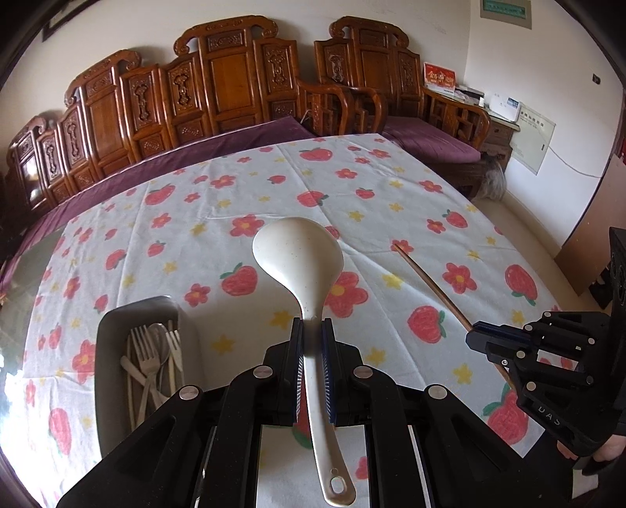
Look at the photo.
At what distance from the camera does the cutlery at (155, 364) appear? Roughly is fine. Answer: Close to 212 mm.
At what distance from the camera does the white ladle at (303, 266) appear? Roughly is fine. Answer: Close to 123 mm.
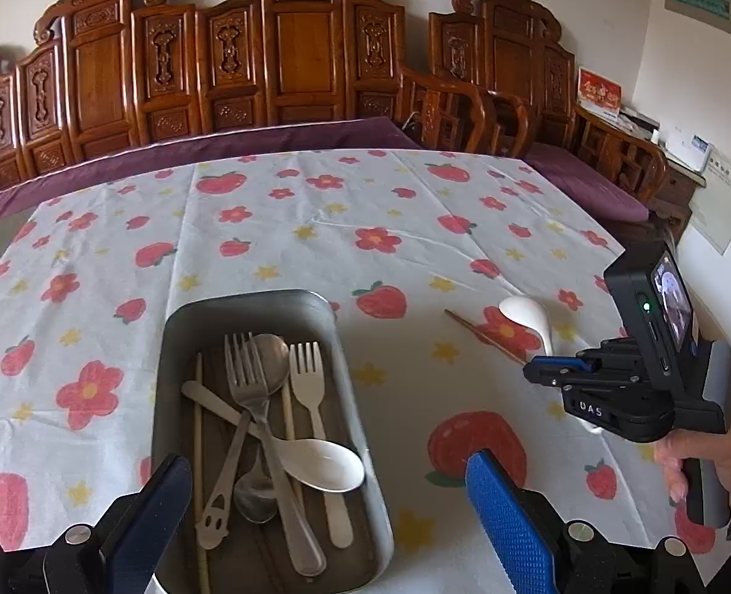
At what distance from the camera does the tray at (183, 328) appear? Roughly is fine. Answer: Close to 261 mm.
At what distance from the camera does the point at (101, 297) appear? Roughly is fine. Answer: Close to 336 mm.
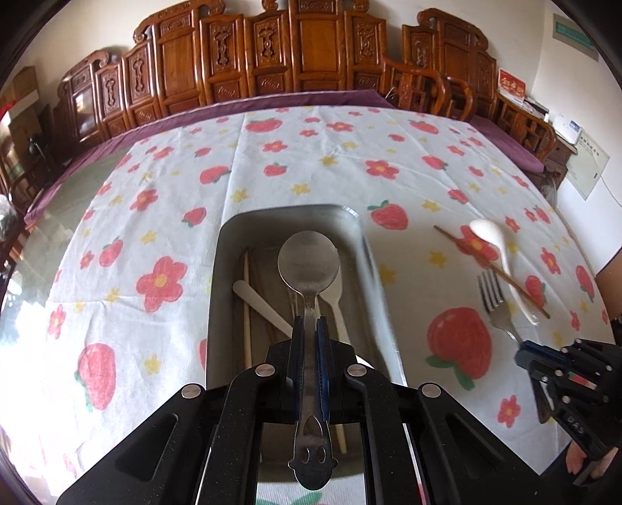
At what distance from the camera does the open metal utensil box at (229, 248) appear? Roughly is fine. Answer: Close to 208 mm.
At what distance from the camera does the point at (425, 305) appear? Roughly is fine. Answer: Close to 213 mm.
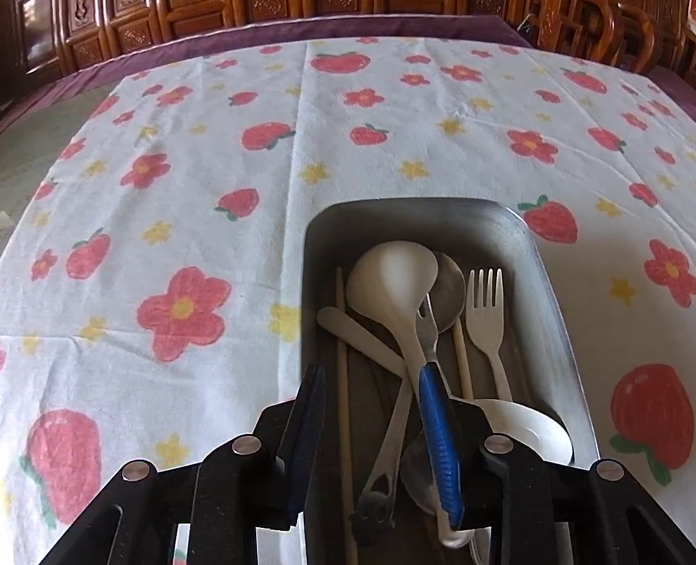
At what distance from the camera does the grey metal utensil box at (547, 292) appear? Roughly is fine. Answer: Close to 168 mm.
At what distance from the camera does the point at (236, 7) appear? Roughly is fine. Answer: Close to 918 mm.
